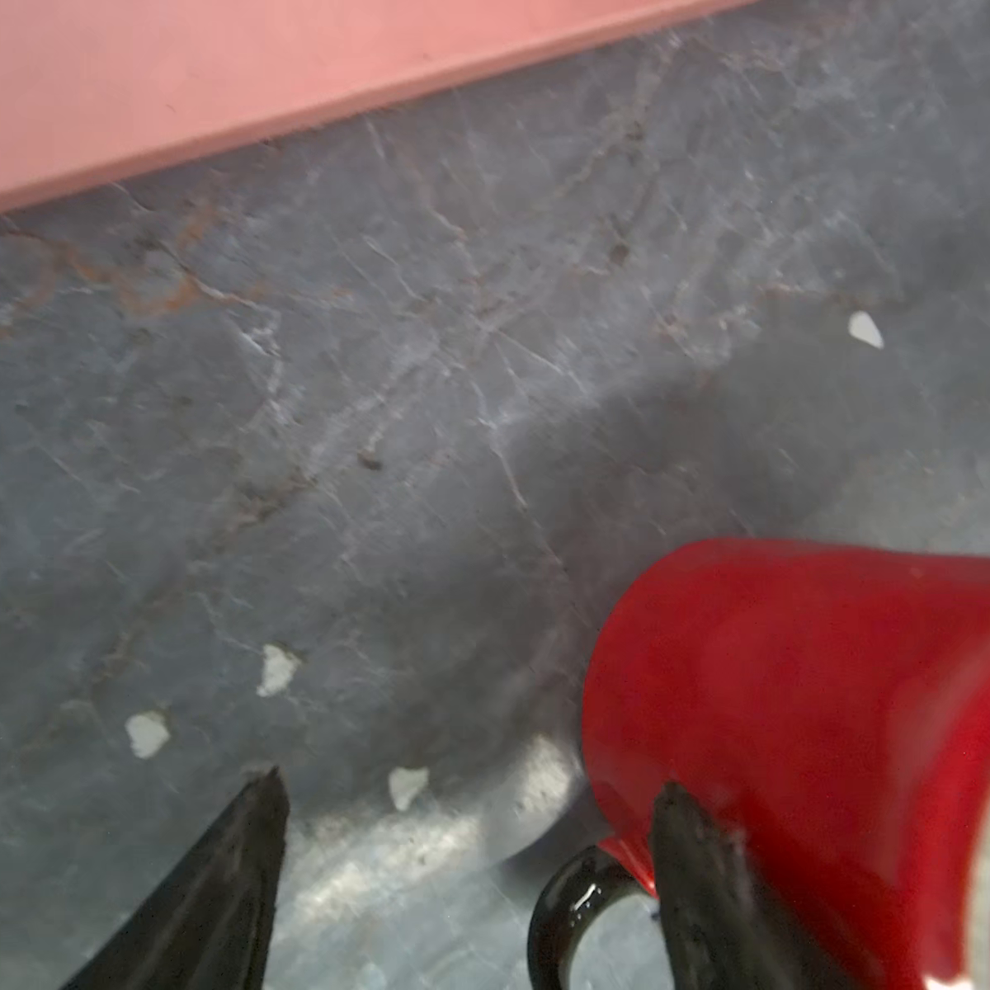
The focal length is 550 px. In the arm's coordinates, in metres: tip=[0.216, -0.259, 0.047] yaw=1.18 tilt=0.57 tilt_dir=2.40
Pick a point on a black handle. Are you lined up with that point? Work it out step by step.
Black handle: at (566, 908)
Spot straight below the gripper: (425, 724)
Error right in the image ≈ 0.032 m
Error up in the image ≈ -0.038 m
Image right, in the arm's axes = (cos(yaw), sin(yaw)) = (cos(1.18), sin(1.18)) = (0.381, 0.925)
Image up, in the arm's axes = (-sin(yaw), cos(yaw)) = (-0.925, 0.381)
Move = error right · image right + error up · image up = 0.032 · (0.381, 0.925) + (-0.038) · (-0.925, 0.381) = (0.047, 0.015) m
Target = tip + move = (0.216, -0.259) + (0.047, 0.015) = (0.263, -0.244) m
Length of the move = √(0.047² + 0.015²) = 0.049 m
Lined up (within 0.02 m)? 0.049 ≥ 0.02, so no
